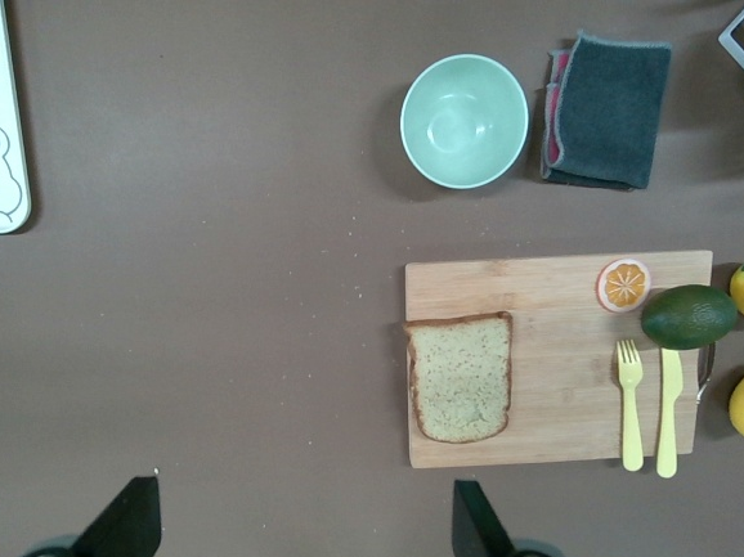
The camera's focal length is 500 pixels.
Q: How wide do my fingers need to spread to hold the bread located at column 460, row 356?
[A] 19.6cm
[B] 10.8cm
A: B
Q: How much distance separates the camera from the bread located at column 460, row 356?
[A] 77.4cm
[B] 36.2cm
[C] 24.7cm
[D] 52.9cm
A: D
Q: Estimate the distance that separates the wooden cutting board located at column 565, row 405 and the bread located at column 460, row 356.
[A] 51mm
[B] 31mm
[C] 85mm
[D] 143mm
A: D
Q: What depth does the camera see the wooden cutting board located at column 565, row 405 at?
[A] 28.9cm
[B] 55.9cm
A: B
